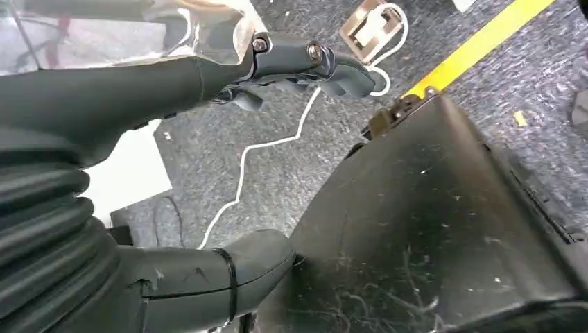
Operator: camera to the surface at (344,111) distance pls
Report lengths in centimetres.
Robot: 63.4 cm
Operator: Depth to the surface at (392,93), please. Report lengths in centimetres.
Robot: 56.4 cm
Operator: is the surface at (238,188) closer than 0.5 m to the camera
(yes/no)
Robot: No
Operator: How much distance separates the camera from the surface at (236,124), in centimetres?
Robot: 87.1 cm
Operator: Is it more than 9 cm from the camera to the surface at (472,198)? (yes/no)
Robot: No
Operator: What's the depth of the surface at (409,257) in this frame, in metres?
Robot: 0.061 m
